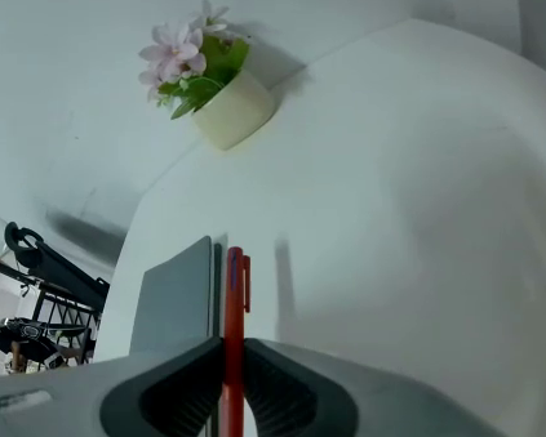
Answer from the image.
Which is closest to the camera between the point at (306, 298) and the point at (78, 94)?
the point at (306, 298)
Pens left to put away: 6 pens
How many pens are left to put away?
There are 6 pens left to put away.
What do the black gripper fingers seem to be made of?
Rubber or soft plastic
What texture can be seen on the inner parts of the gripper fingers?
Ridges
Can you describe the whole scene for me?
A gripper with black fingers is at a white table, with a red pen upright between its fingers. A grey, flat, book-like object is just beside the pen, and a pot of pale pink flowers sits near the wall. Some dark equipment can be seen off to the left, beyond the table.
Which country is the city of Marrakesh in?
Marrakesh is in Morocco.
